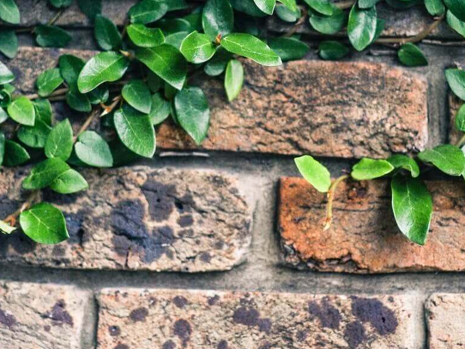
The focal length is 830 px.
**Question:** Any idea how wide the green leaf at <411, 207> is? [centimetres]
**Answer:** Around 2.7cm, I'd say.

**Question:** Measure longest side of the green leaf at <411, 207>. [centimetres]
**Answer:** It's 4.8cm long.

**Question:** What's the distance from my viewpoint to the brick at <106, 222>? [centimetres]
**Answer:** 57.2cm.

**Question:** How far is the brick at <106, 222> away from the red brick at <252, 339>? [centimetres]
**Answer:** About 12.9cm, straight-line.

